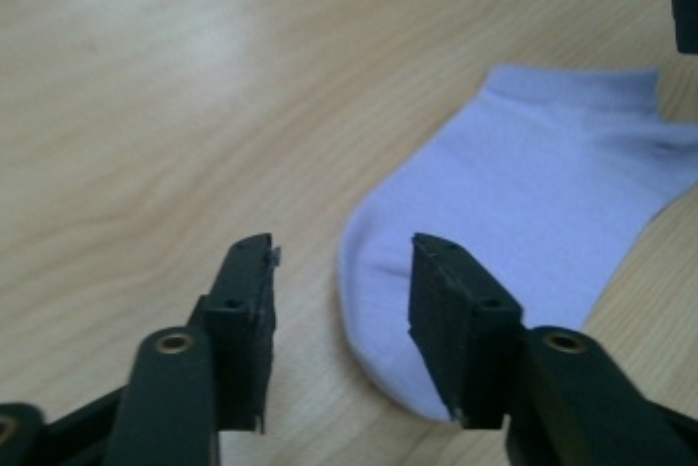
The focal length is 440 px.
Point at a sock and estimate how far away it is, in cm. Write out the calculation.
Location: (539, 182)
Edges: (436, 137), (597, 296)
Span in pixels = sqrt((597 - 436)^2 + (296 - 137)^2) = 226 px
Physical span ≈ 8.5 cm
Distance from the camera = focal length * physical span / span in pixels = 440 * 8.5 / 226 = 16.5 cm
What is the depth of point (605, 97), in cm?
20.2
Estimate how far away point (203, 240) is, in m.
0.159
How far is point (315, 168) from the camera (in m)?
0.177
